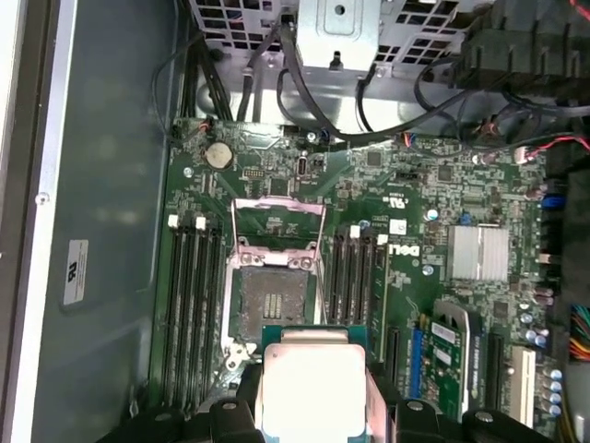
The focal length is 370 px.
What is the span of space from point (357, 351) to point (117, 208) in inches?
6.17

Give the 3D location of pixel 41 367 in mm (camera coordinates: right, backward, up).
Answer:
(-107, -153, -60)

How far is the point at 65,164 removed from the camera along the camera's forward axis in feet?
0.521

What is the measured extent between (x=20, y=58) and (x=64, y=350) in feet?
0.413

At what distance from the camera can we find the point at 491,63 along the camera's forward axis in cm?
22.3

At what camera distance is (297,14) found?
0.732ft

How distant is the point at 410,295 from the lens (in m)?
0.289

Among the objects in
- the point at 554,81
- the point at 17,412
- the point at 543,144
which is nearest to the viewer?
the point at 17,412

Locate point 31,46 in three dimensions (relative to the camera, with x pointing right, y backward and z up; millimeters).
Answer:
(-98, -136, 68)

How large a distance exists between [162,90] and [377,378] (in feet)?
0.796

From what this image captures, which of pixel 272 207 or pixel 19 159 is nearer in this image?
pixel 19 159

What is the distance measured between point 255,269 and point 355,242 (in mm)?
79

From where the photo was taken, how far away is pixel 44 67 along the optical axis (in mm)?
136

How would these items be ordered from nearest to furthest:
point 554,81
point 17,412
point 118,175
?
point 17,412 → point 118,175 → point 554,81

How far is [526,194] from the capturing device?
0.967 feet

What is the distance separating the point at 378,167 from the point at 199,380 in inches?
8.56

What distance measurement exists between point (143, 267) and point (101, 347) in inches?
2.58

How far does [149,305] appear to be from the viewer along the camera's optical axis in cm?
27.5

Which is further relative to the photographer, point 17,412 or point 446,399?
point 446,399

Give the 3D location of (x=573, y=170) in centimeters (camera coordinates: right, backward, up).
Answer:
(21.0, -27.1, 4.2)

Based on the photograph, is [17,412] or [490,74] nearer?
[17,412]

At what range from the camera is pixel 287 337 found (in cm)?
15.5

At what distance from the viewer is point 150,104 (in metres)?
0.250
